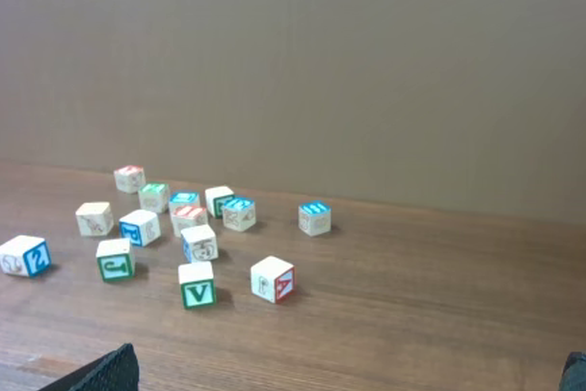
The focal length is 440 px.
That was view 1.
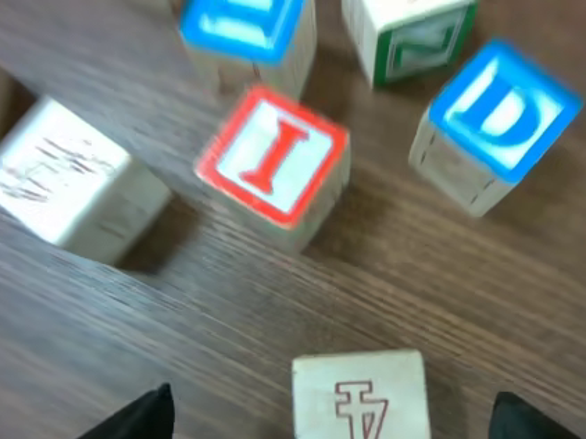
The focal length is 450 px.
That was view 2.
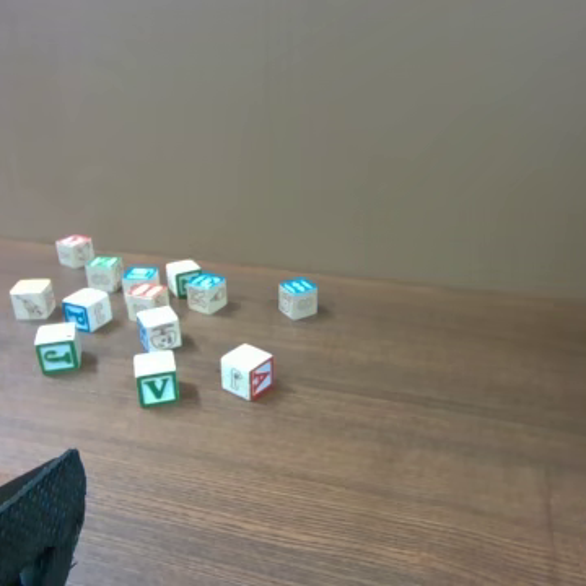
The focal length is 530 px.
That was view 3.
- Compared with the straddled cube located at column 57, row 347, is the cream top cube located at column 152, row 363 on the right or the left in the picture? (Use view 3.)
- right
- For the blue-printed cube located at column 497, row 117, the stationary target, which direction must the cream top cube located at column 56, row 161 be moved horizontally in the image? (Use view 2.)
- right
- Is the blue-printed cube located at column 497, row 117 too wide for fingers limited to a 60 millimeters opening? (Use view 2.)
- no
